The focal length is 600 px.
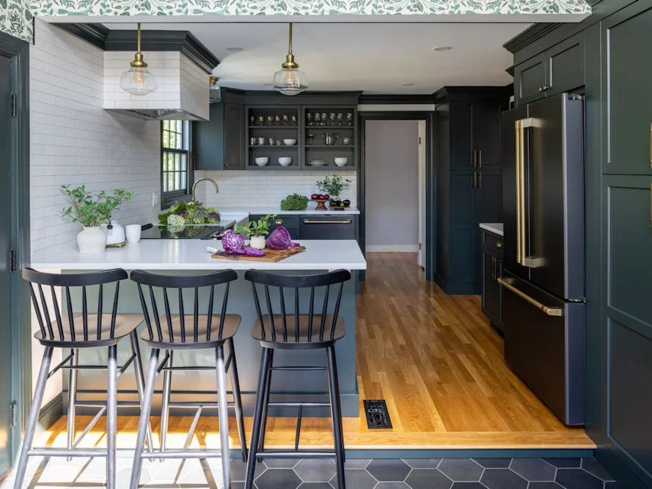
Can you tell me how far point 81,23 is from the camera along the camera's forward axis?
346cm

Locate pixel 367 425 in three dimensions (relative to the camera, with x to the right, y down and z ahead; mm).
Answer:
(219, 950, 3158)

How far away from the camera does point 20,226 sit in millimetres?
2874

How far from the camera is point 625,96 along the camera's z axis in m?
2.55

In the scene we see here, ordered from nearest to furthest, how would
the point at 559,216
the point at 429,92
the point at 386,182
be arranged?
the point at 559,216, the point at 429,92, the point at 386,182

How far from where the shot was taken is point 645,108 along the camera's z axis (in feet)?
7.79

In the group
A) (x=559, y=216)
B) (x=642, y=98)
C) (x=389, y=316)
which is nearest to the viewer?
(x=642, y=98)

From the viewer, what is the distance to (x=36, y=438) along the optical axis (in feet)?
9.97

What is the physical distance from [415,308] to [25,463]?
425cm

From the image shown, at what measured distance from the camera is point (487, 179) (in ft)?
22.4

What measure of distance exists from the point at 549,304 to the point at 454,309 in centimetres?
296

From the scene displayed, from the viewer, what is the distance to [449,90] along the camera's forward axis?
661 cm

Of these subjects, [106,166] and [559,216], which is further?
[106,166]

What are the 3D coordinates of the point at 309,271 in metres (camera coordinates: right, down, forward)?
(-0.09, 0.15, 3.25)

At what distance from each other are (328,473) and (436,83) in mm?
4765

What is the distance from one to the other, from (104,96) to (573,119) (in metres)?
2.88

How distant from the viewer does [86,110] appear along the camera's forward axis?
3.68 m

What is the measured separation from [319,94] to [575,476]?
5239mm

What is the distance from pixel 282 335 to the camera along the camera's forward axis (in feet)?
8.61

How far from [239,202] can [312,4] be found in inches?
191

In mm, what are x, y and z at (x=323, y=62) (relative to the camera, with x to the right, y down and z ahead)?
(-25, -1564, 5180)

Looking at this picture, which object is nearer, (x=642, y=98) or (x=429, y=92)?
(x=642, y=98)

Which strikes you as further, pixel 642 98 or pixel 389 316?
pixel 389 316
